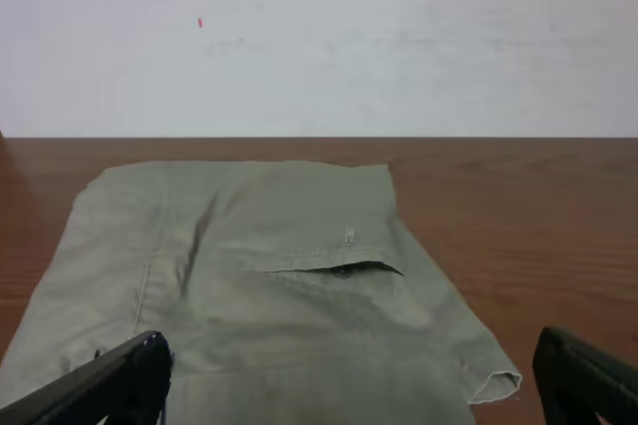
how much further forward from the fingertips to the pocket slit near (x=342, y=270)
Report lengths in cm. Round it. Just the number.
15
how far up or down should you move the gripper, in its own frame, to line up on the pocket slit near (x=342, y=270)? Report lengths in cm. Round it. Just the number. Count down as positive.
8
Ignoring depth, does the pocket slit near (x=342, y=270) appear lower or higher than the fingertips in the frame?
higher
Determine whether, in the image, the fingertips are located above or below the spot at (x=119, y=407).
above
